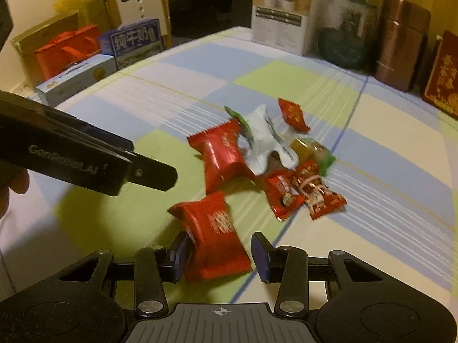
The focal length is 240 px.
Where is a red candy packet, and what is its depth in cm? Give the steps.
Pixel: (220, 255)
Edge pixels: (200, 200), (219, 276)
Apparent size = sqrt((219 - 200)^2 + (276 - 200)^2) = 78 px
True size: about 5.0 cm
Depth = focal length * true size / apparent size = 240 * 5.0 / 78 = 15.4 cm
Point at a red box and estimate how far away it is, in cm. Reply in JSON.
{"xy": [70, 48], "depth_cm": 79.6}
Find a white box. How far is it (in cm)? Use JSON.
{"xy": [290, 1], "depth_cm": 37.4}
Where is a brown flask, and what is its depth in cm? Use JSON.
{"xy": [397, 23], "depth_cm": 29.2}
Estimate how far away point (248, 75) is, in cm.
36.0
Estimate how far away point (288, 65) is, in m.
0.400
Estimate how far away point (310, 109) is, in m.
0.298
